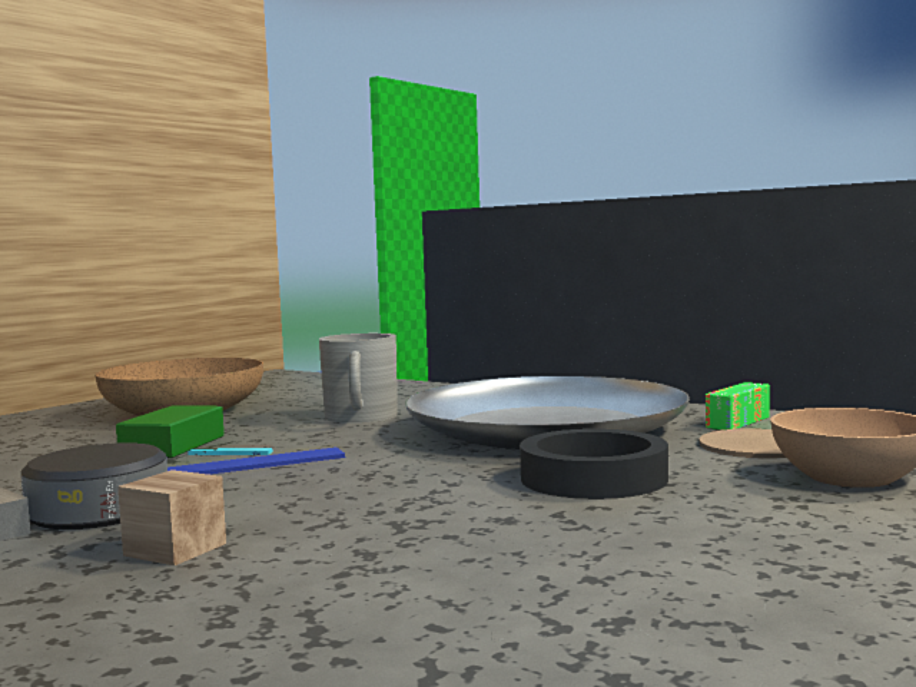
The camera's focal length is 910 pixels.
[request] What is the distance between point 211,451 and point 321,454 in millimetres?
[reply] 95
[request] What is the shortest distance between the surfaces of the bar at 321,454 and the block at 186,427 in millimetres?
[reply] 42
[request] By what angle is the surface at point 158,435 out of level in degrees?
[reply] 90
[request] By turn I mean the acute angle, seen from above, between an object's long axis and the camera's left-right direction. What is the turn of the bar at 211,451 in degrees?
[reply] 8
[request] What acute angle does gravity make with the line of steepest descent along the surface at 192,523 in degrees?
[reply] 0
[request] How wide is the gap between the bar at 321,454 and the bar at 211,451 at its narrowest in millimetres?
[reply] 16
